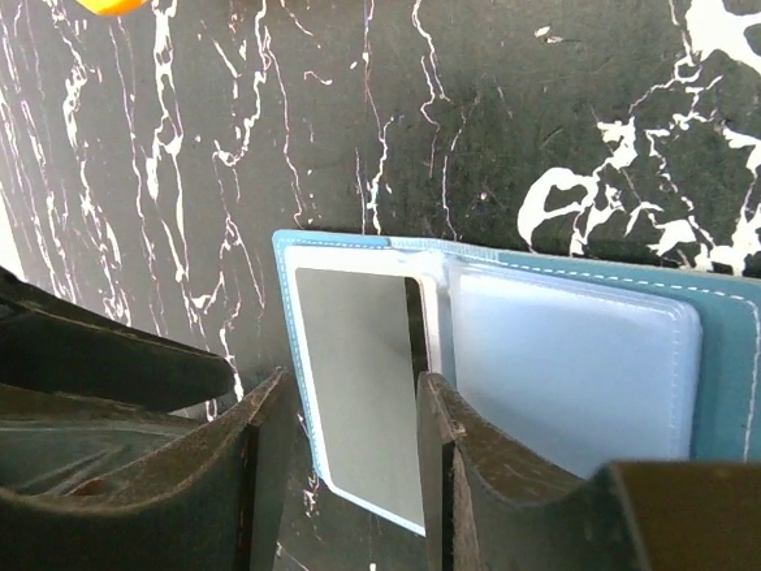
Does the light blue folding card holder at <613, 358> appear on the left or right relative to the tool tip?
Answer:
Hmm, right.
